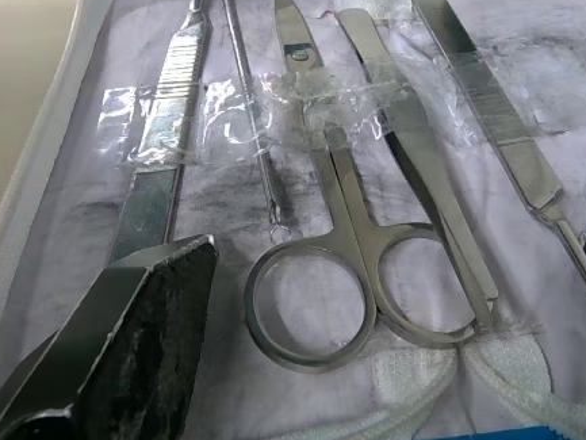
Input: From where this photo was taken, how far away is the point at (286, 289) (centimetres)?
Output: 9.9 centimetres.
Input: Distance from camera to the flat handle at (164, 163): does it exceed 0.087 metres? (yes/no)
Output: Yes.
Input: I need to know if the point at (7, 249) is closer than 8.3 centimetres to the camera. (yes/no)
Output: No.
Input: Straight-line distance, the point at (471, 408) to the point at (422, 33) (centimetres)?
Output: 10.3 centimetres.
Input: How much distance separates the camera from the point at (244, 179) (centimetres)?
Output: 11.5 centimetres.
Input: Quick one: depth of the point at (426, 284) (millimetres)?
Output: 95 millimetres.
